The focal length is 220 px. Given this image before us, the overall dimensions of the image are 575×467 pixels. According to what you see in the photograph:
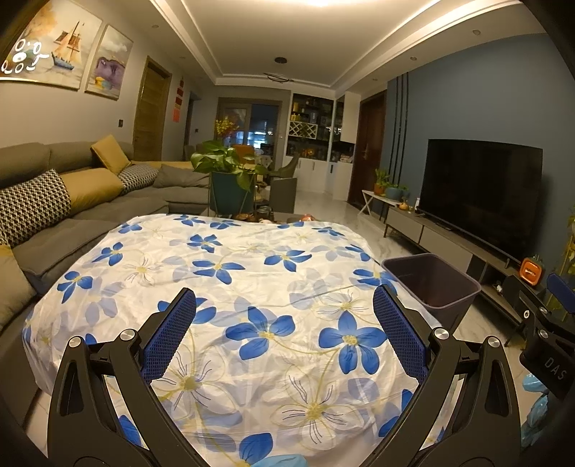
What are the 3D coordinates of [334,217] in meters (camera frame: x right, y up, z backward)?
(0.725, 0.173, -3.137)

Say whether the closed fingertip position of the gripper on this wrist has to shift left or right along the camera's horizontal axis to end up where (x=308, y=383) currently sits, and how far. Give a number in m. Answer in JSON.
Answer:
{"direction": "right", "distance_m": 0.028}

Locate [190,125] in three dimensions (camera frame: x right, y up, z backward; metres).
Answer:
(-2.289, 2.515, -4.535)

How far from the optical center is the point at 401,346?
3.01 inches

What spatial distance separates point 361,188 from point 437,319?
4022 millimetres

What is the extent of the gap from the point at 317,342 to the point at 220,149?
2.155 feet

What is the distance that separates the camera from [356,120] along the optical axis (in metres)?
4.13

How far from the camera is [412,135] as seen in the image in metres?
2.42

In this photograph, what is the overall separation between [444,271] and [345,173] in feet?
14.22

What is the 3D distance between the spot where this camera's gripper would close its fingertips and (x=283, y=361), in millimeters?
161

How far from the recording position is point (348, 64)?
292.7cm

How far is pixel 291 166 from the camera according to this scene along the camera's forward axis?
156.40 inches

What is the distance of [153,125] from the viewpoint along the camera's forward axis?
268.0 cm

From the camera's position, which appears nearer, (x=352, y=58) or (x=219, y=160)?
(x=219, y=160)

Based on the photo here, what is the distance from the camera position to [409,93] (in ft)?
7.60

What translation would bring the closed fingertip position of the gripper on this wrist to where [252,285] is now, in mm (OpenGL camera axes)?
(-57, -62, -245)

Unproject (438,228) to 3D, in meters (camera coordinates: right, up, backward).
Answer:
(1.430, 0.014, -1.684)

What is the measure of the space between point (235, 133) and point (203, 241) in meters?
4.96

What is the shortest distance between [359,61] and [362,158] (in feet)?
6.47

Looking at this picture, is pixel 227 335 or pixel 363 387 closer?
pixel 363 387

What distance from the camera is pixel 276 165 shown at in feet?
16.11

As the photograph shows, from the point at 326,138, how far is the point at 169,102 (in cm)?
352.7

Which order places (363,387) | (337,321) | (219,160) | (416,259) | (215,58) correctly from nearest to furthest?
1. (363,387)
2. (337,321)
3. (416,259)
4. (219,160)
5. (215,58)

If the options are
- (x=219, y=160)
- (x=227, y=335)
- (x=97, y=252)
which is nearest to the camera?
(x=227, y=335)

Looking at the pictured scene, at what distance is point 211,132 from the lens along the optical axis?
4.69 meters

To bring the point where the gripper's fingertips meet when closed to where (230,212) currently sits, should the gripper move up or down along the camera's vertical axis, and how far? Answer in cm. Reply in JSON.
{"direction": "up", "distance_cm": 9.8}

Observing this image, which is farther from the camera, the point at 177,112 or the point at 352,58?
the point at 177,112
